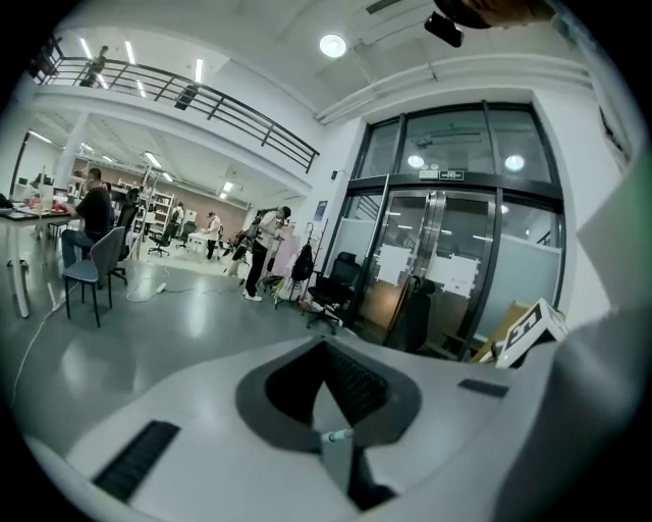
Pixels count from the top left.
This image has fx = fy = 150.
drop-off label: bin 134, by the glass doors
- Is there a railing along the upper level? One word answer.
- Yes
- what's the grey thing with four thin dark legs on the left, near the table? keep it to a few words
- a grey chair
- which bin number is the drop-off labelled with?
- The drop-off is labelled bin 134.
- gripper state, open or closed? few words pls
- can't tell for sure
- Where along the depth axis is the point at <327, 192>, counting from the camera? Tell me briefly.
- It's 3.02 metres away.
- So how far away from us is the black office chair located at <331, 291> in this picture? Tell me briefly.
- 2.39 metres or so.
